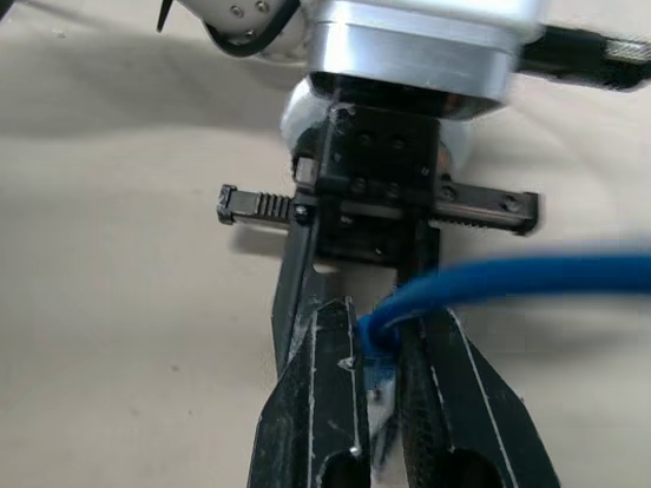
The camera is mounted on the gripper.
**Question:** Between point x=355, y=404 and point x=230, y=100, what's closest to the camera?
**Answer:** point x=355, y=404

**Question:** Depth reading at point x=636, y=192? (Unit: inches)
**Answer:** 8.8 in

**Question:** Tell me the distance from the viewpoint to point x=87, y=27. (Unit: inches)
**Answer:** 9.5 in

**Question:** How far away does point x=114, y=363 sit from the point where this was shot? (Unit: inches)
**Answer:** 5.6 in

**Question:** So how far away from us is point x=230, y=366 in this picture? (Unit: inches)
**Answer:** 5.8 in

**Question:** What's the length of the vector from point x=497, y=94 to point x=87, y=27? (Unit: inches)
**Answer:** 9.0 in

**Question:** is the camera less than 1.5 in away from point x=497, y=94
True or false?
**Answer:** false

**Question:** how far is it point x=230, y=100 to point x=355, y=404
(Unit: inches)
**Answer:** 7.4 in

